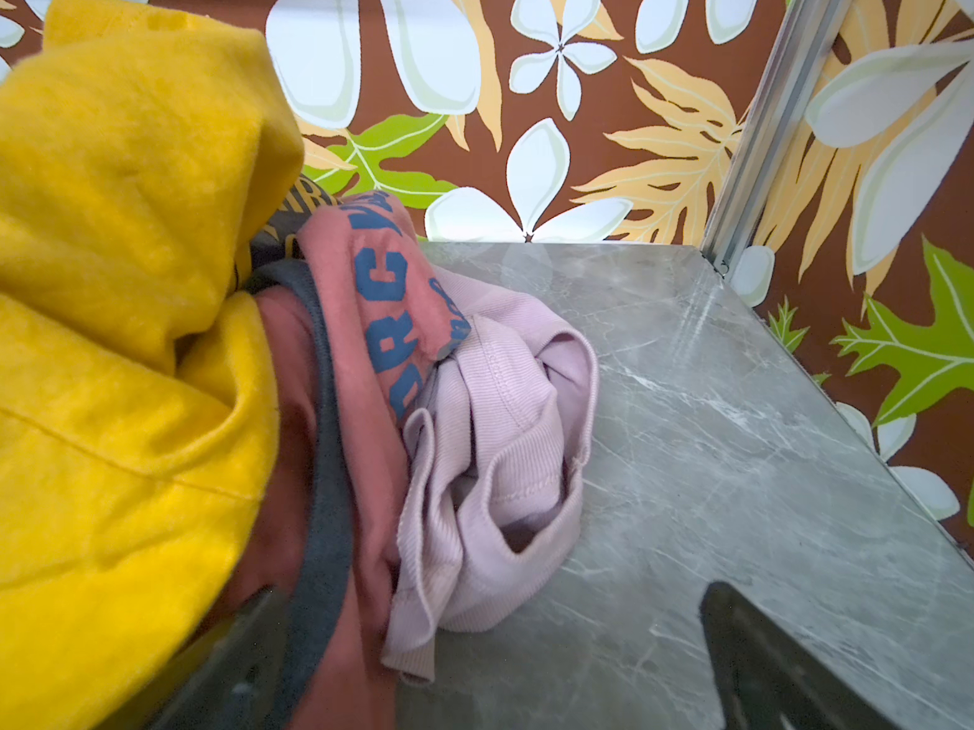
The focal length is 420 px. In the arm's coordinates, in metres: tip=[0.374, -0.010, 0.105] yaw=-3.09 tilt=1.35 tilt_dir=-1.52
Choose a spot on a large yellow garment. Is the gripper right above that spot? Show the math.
Large yellow garment: pixel (88, 394)
Spot straight below the gripper: (478, 727)
Offset right in the image ≈ -0.072 m
Offset up in the image ≈ 0.014 m
Image right, in the arm's axes = (cos(yaw), sin(yaw)) = (cos(-3.09), sin(-3.09)) = (-0.999, -0.052)
Image up, in the arm's axes = (-sin(yaw), cos(yaw)) = (0.052, -0.999)
Move = offset right × image right + offset up × image up = -0.072 × (-0.999, -0.052) + 0.014 × (0.052, -0.999) = (0.073, -0.010) m
New position = tip + move = (0.374, -0.010) + (0.073, -0.010) = (0.447, -0.020) m
Length of the move = √(0.073² + (-0.010)²) = 0.074 m
Lined up (within 0.02 m)? 0.074 ≥ 0.02, so no
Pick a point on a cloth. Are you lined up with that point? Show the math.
Cloth: pixel (499, 425)
Spot straight below the gripper: (478, 727)
Offset right in the image ≈ 0.006 m
Offset up in the image ≈ 0.085 m
Image right, in the arm's axes = (cos(yaw), sin(yaw)) = (cos(-3.09), sin(-3.09)) = (-0.999, -0.052)
Image up, in the arm's axes = (-sin(yaw), cos(yaw)) = (0.052, -0.999)
Move = offset right × image right + offset up × image up = 0.006 × (-0.999, -0.052) + 0.085 × (0.052, -0.999) = (-0.002, -0.085) m
New position = tip + move = (0.374, -0.010) + (-0.002, -0.085) = (0.372, -0.095) m
Length of the move = √((-0.002)² + (-0.085)²) = 0.085 m
Lined up (within 0.02 m)? 0.085 ≥ 0.02, so no
